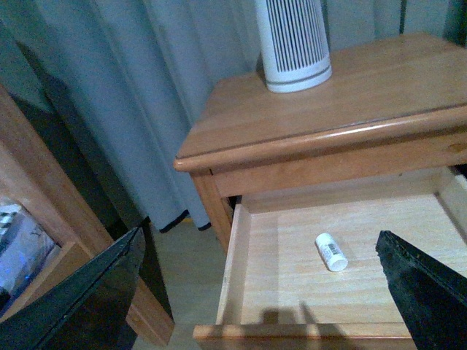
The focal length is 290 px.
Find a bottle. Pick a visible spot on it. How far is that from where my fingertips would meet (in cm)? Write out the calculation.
Where the fingertips would meet: pixel (258, 240), depth: about 10.2 cm
Bottle: pixel (330, 253), depth: about 44.0 cm
Forward = object depth - fingertip depth = 44.0 - 10.2 = 33.8 cm
Right of the fingertips: about 13.9 cm
Down from the fingertips: about 9.1 cm
Total distance = sqrt(forward^2 + right^2 + down^2) = sqrt(33.8^2 + 13.9^2 + 9.1^2) = 37.7 cm
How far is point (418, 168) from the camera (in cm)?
40.4
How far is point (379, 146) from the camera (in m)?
0.392
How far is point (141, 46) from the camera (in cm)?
70.4
